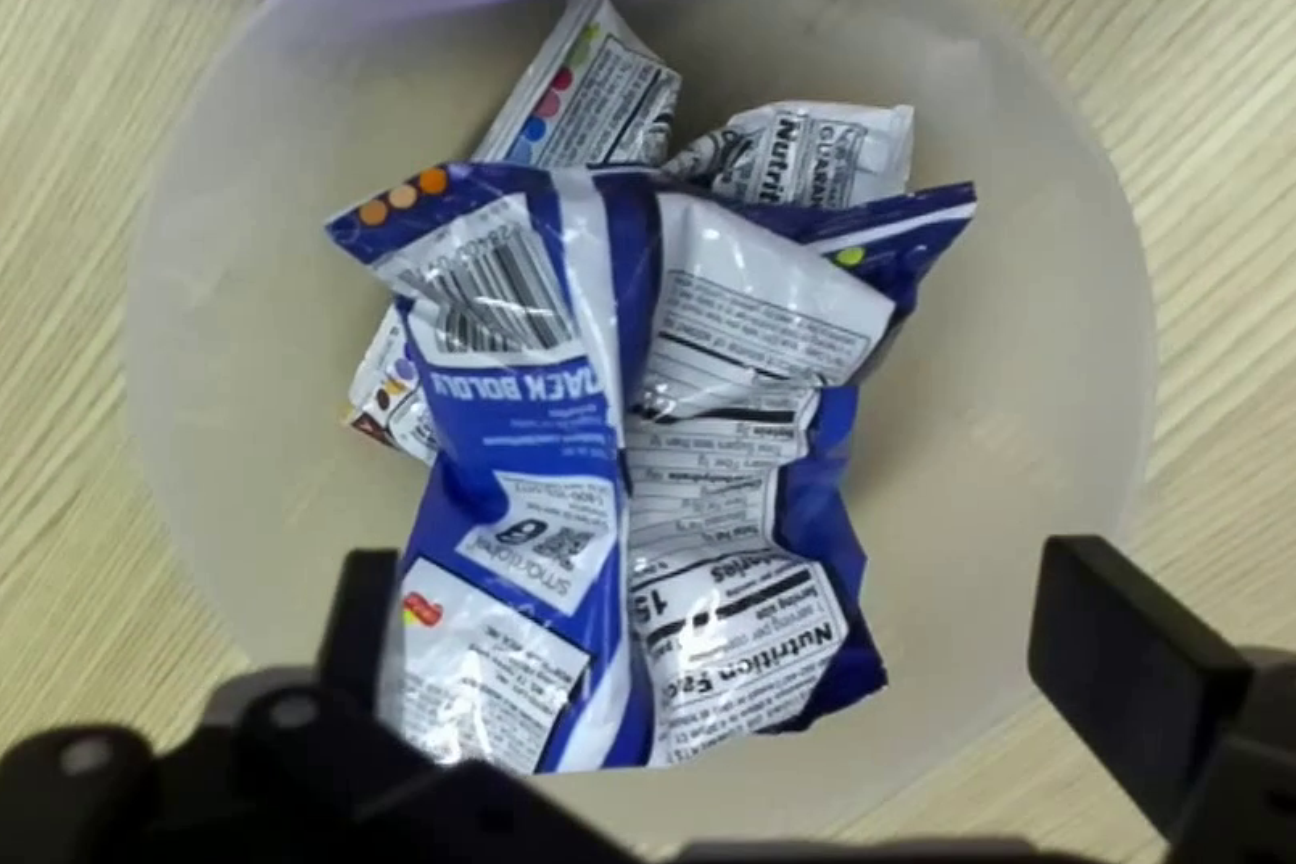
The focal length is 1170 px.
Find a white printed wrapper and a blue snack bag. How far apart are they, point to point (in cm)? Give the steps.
White printed wrapper: pixel (805, 153), depth ≈ 25.7 cm
Blue snack bag: pixel (512, 250), depth ≈ 21.4 cm
Difference across the image ≈ 7.1 cm
Depth difference = 25.7 − 21.4 = 4.3 cm
Straight-line distance = √(difference across the image² + depth difference²) = √(7.1² + 4.3²) = 8.3 cm
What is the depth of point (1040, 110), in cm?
19.9
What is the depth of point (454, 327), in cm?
22.7
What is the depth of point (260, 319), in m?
0.28
